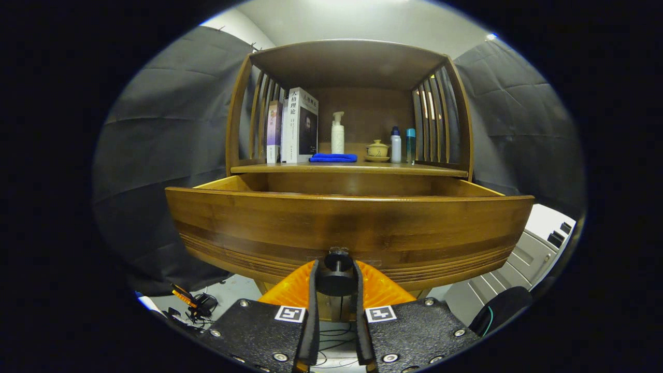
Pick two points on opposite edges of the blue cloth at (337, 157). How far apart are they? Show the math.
Physical size ≈ 14.3 cm
Endpoints: (311, 157), (357, 157)
Apparent size = 357 − 311 = 46 px
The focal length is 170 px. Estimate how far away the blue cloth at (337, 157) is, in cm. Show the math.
Depth = focal length × physical size ÷ apparent size = 170 × 14.3 ÷ 46 = 52.8 cm
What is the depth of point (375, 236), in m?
0.150
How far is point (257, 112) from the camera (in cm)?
40.1
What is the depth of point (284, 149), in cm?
50.2
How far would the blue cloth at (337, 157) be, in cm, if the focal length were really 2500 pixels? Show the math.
Depth = focal length × physical size ÷ apparent size = 2500 × 14.3 ÷ 46 = 777.2 cm
